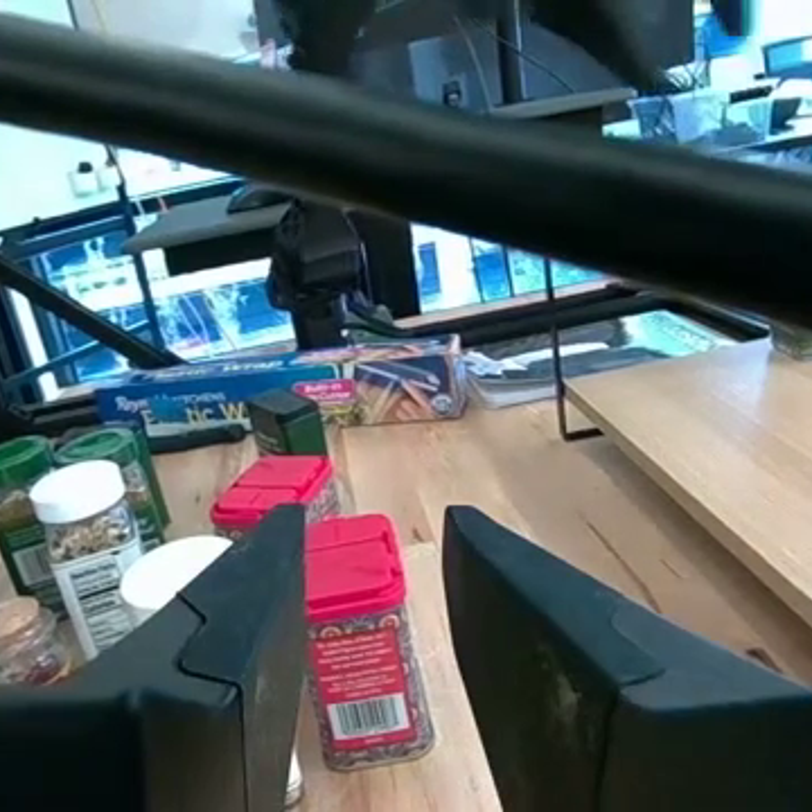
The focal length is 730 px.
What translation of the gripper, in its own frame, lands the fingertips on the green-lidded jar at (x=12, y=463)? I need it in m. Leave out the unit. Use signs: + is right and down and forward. [-0.177, 0.115, 0.275]
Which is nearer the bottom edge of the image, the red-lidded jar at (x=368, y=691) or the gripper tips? the red-lidded jar at (x=368, y=691)
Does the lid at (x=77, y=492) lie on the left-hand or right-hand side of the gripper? left
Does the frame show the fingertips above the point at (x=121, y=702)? yes
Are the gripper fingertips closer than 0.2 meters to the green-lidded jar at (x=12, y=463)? no
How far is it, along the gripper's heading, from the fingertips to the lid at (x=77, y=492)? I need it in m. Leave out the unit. 0.214
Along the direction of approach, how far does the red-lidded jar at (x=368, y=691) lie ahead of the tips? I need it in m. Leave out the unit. 0.130
